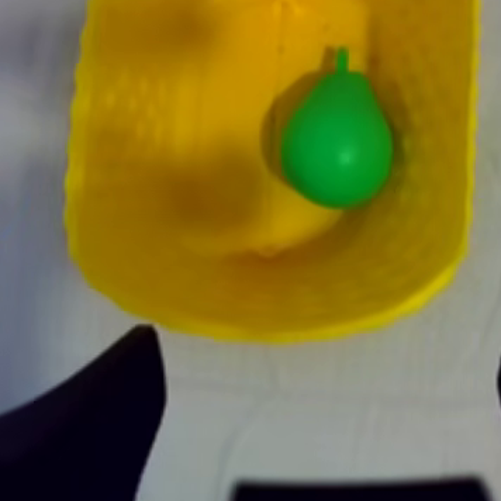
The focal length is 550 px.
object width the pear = 6.1 cm.
